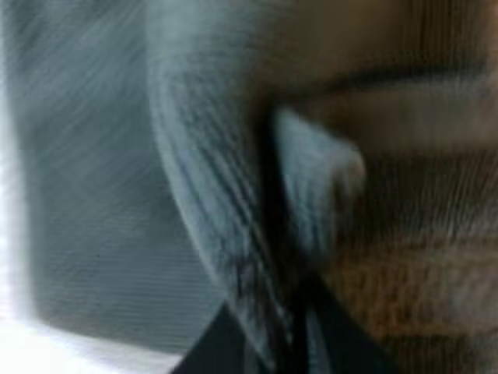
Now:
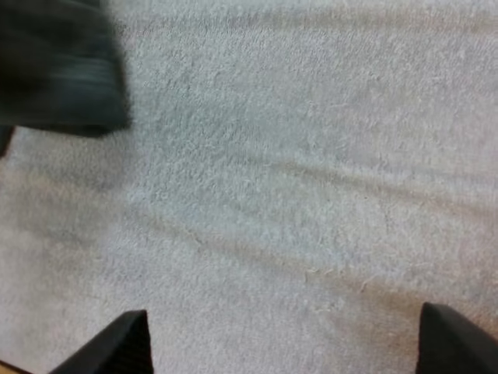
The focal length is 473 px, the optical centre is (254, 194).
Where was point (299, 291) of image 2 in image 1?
out of view
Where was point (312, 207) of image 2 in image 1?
out of view
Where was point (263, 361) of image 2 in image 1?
out of view
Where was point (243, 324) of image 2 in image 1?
out of view
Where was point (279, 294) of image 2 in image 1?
out of view
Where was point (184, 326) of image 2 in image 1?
out of view
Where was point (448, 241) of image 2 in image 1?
out of view
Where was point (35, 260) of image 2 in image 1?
out of view
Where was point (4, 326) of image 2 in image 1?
out of view
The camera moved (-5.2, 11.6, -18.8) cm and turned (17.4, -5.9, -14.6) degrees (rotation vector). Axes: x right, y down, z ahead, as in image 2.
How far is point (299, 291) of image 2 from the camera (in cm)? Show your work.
Match in image 1: out of view, so can't triangulate
Depth ~ 31.9 cm
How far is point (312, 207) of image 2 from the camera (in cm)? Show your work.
Match in image 1: out of view, so can't triangulate
Depth ~ 32.7 cm
